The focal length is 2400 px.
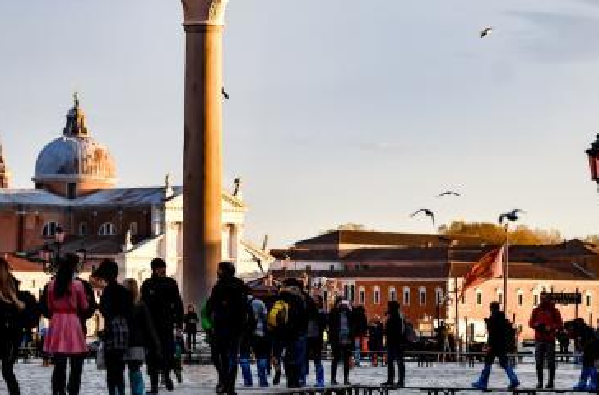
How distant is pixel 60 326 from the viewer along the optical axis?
71.9ft

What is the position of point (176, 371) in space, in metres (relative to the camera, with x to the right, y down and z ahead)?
(-1.60, 2.27, 31.43)

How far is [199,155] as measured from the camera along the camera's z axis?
5749 cm

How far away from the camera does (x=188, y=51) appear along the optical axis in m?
56.9

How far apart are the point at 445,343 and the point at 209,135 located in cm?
2092

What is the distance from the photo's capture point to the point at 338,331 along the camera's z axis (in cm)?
3641

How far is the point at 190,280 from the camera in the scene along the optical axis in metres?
58.2

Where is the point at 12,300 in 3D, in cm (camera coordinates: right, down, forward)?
(-233, 83, 1948)

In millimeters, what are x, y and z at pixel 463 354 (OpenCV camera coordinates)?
(4699, 4510, 69024)

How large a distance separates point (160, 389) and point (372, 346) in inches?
1089

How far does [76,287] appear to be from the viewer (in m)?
21.7

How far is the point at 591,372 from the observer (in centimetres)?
3561

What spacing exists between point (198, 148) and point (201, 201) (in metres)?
1.29

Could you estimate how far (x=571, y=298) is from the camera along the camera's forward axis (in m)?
78.3

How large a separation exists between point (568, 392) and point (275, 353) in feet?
14.7

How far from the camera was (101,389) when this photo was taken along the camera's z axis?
34.9 m
